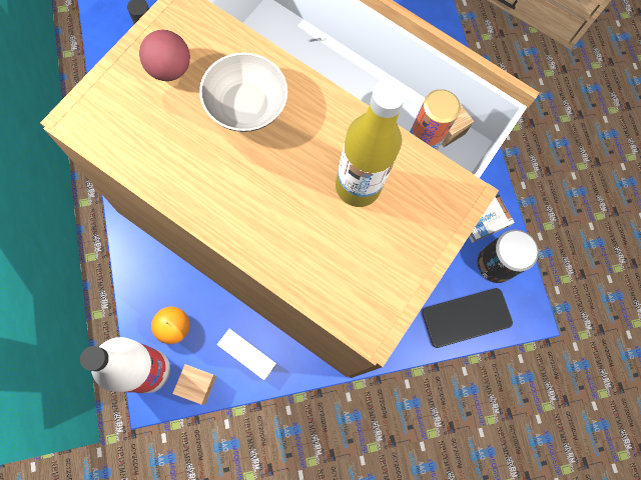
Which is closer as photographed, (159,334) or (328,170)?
(328,170)

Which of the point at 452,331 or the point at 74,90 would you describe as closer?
the point at 74,90

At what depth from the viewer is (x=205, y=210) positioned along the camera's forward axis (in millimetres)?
729

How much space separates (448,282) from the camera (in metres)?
1.08

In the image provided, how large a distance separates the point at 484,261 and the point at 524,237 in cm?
8.8

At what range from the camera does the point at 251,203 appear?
735 mm

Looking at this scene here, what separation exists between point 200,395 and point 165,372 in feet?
0.24

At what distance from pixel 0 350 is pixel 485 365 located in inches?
51.03

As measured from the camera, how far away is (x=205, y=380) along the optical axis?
3.137 feet

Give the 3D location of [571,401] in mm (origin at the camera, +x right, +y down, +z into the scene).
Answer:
(755, 486, 1741)

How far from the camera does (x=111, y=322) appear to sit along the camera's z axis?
67.87 inches

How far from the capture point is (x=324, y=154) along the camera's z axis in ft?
2.49

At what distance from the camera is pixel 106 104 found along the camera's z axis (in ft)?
2.49

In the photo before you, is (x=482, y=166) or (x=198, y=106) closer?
(x=198, y=106)

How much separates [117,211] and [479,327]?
0.69 m

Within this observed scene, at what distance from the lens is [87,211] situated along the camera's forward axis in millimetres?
1811

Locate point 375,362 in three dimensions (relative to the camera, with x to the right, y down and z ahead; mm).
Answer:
(65, 146, 690)

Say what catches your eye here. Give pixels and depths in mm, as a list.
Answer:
- bottle (371,147): 589 mm
- can (508,256): 982 mm
- bowl (243,92): 772 mm
